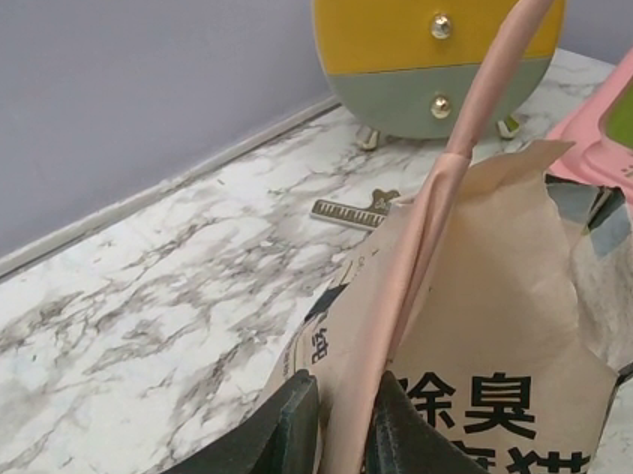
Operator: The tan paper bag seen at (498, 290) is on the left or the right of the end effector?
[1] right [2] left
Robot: [1]
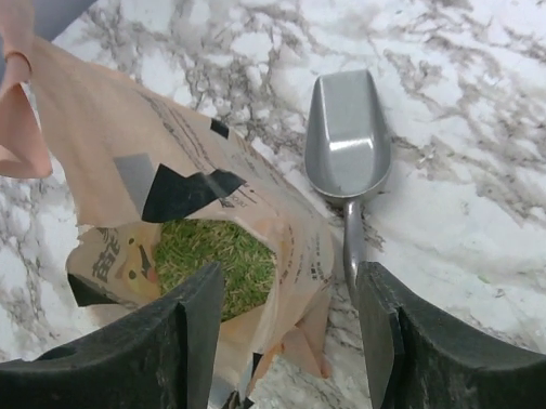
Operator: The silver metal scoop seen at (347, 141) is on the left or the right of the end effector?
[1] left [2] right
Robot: [2]
